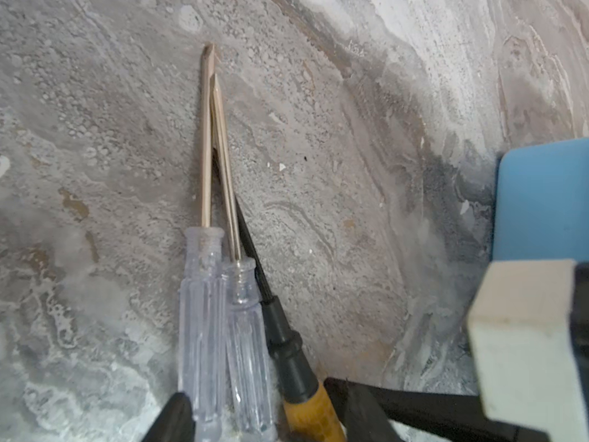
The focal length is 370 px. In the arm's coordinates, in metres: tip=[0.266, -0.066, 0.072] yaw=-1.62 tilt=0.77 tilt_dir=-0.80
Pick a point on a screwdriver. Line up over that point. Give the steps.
Screwdriver: pixel (200, 366)
Where the gripper would land: (181, 351)
Offset right in the image ≈ 0.007 m
Offset up in the image ≈ -0.006 m
Image right, in the arm's axes = (cos(yaw), sin(yaw)) = (cos(-1.62), sin(-1.62)) = (-0.049, -0.999)
Image up, in the arm's axes = (-sin(yaw), cos(yaw)) = (0.999, -0.049)
Move = offset right * image right + offset up * image up = 0.007 * (-0.049, -0.999) + (-0.006) * (0.999, -0.049) = (-0.006, -0.007) m
Goal = tip + move = (0.266, -0.066) + (-0.006, -0.007) = (0.260, -0.073) m
Distance to move = sqrt((-0.006)^2 + (-0.007)^2) = 0.009 m
Already lined up (within 0.02 m)? 0.009 < 0.02, so yes
